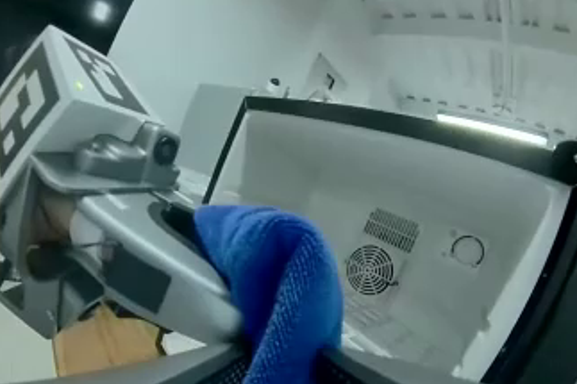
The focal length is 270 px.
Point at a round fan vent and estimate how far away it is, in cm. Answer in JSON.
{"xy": [370, 268], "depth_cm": 42.0}
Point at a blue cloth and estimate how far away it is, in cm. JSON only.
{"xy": [293, 288], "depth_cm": 9.3}
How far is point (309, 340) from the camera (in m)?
0.095
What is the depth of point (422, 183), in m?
0.308
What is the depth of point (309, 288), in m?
0.093
